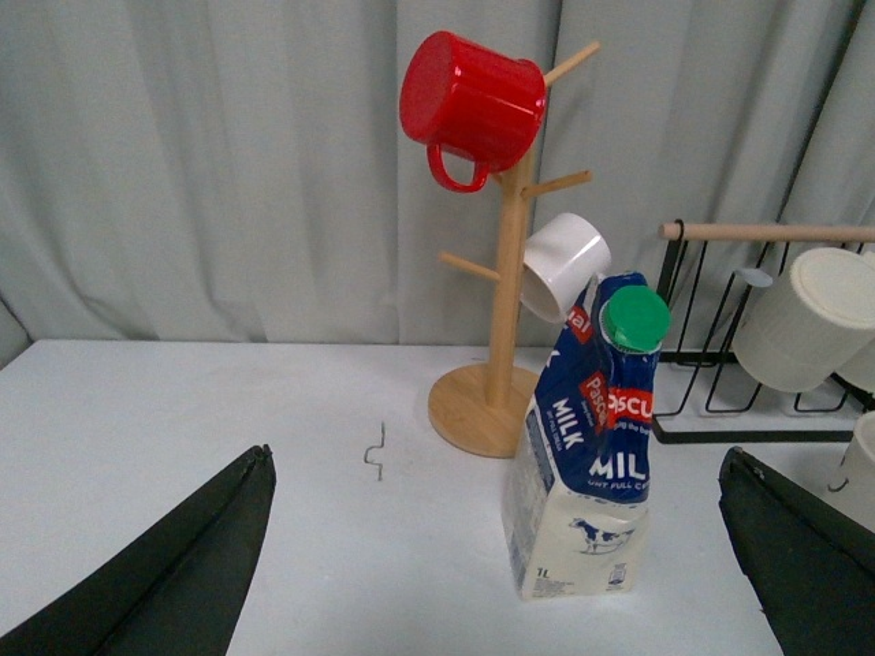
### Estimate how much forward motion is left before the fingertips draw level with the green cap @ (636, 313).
Estimated 14.7 centimetres.

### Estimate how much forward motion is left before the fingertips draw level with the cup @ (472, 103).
Estimated 26.2 centimetres.

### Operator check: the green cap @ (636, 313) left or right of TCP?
Right, as far as I can tell.

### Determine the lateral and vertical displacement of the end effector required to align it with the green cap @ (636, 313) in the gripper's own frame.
It's 8.4 centimetres to the right and 4.8 centimetres down.

